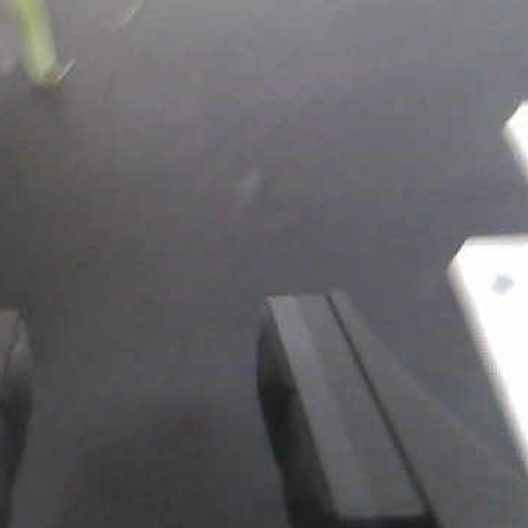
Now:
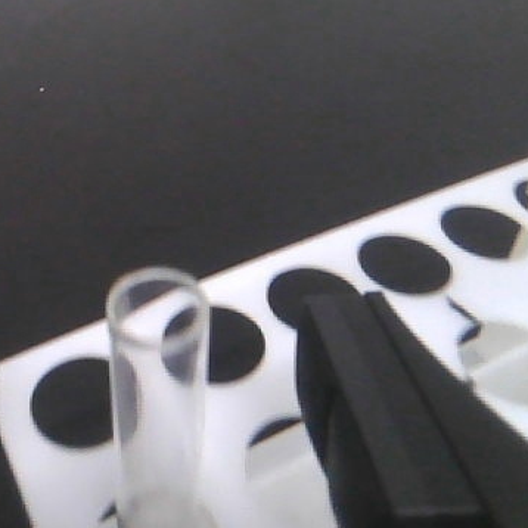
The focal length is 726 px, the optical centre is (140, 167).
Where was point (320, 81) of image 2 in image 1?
out of view
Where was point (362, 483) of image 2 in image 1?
on the gripper
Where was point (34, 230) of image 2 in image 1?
[444, 77]
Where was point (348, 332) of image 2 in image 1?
on the gripper
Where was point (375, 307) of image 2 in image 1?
on the gripper
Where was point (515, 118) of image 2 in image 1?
out of view
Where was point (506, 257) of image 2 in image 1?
out of view
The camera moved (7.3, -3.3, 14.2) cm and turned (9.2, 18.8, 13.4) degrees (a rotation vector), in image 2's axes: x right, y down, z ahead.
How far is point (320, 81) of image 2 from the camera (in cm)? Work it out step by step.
Same point in image 1: out of view, so can't triangulate
Depth ≈ 45.3 cm
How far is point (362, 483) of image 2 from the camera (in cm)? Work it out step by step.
Same point in image 1: it moves with the camera, so can't triangulate
Depth ≈ 8.0 cm
